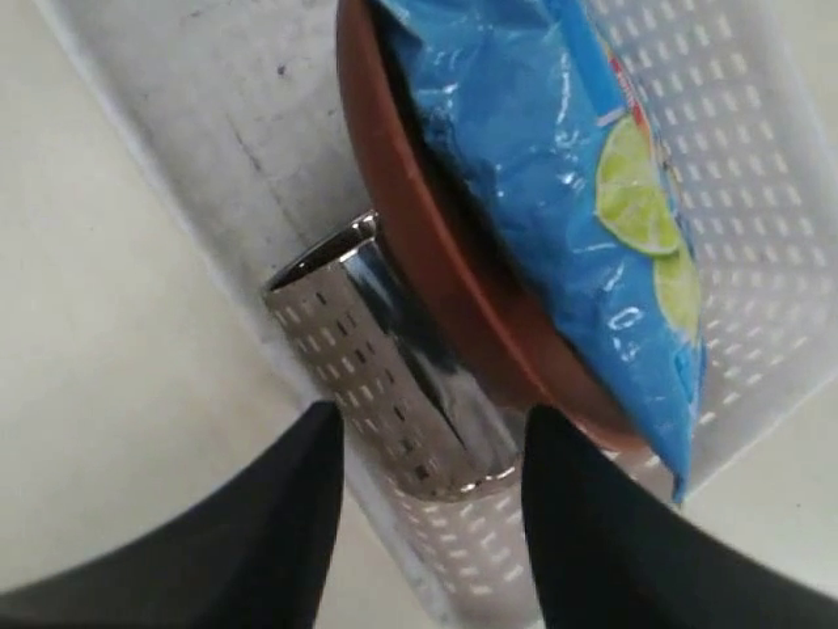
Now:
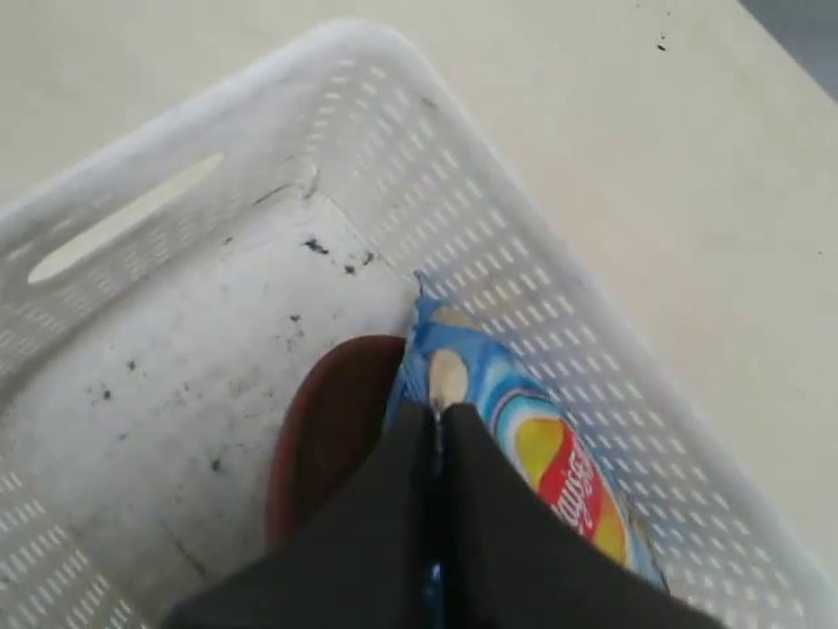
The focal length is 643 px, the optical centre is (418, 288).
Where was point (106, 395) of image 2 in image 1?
out of view
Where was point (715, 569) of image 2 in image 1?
[746, 263]
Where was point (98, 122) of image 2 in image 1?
out of view
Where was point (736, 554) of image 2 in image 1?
[778, 233]
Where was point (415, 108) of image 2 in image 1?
out of view
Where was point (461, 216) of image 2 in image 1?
out of view
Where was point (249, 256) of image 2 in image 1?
out of view
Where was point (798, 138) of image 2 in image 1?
out of view
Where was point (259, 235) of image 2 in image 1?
out of view
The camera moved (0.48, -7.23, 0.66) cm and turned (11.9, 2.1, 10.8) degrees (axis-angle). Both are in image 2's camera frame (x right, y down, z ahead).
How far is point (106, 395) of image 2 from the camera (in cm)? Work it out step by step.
Match in image 1: out of view, so can't triangulate
Estimated depth ≈ 19.8 cm
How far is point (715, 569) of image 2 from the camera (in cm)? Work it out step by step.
Match in image 1: (746, 263)
Lens distortion: small
Without the rotation = (746, 263) rotated by (-11.9, -2.1, -10.8) degrees = (720, 337)
Disparity in y = 337 − 569 = -232 px
Pixels from centre = 337 − 288 = 49 px
Depth = (focal length × move down − pixels from centre × move ahead) / disparity = (643 × (-7.23) − 49 × 0.66) / (-232) = (-4648.89 − 32.34) / (-232) = -4681.23 / (-232) = 20.2 cm
